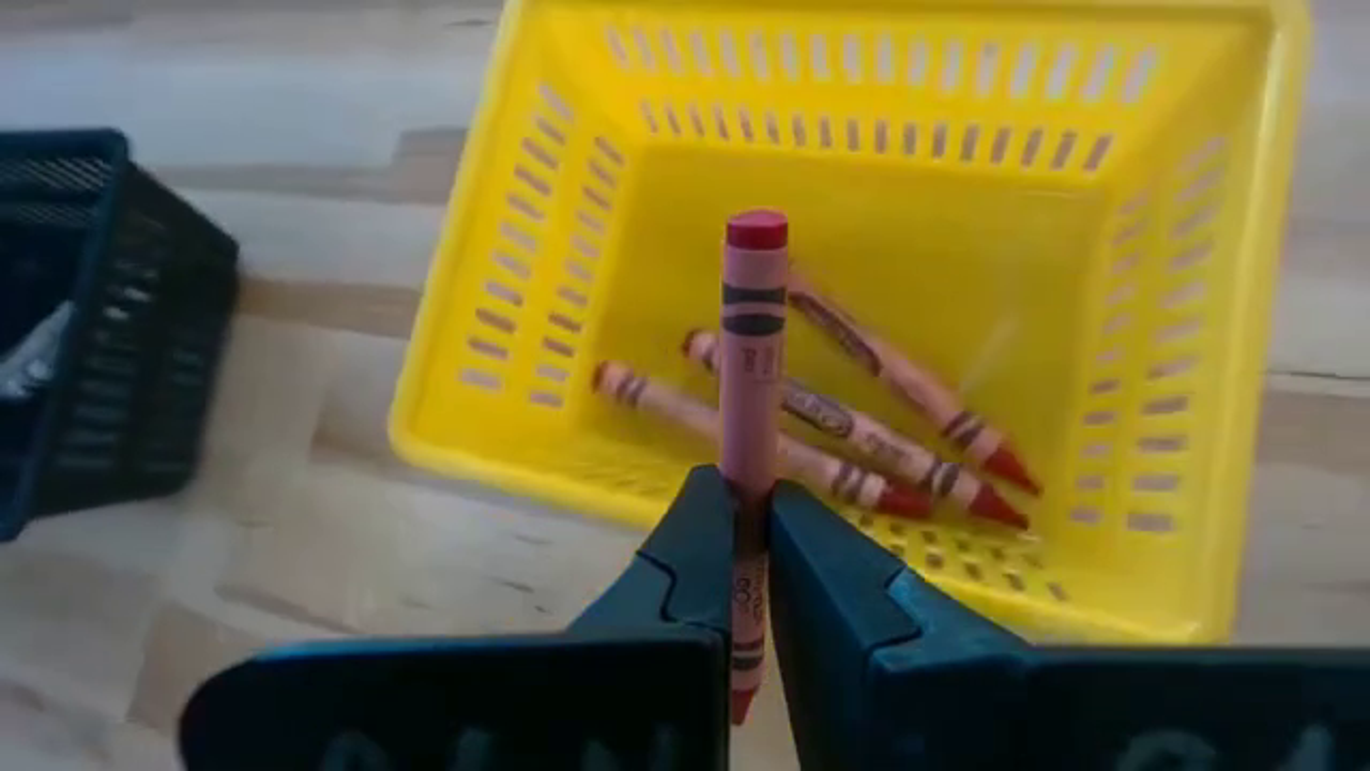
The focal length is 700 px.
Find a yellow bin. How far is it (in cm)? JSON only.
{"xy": [1015, 153], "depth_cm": 16.6}
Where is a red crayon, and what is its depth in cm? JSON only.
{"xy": [964, 427], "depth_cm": 16.3}
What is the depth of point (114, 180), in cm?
18.6
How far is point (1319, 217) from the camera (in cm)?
16.0
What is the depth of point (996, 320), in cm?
17.1
